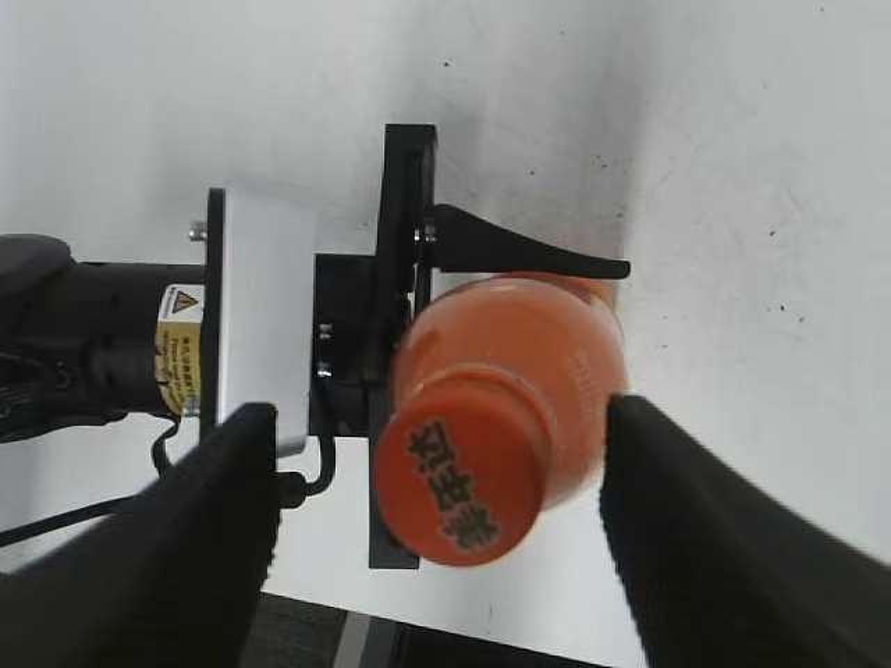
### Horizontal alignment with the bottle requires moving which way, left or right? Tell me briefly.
Should be right.

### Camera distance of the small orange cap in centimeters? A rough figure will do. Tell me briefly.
It's about 11 cm away.

